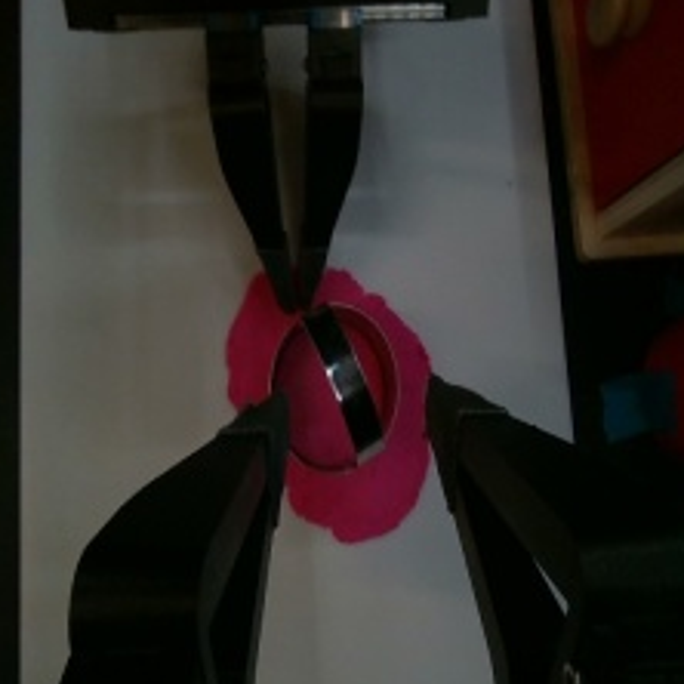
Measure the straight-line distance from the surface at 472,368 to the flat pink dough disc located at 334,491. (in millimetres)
~87 mm

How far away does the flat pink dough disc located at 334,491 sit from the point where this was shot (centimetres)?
23.4 cm or so.

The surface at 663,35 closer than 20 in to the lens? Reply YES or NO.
YES

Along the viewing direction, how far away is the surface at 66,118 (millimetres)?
About 238 mm from the camera.

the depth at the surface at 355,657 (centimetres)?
Approximately 23.1 cm.

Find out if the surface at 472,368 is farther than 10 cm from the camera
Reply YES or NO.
YES

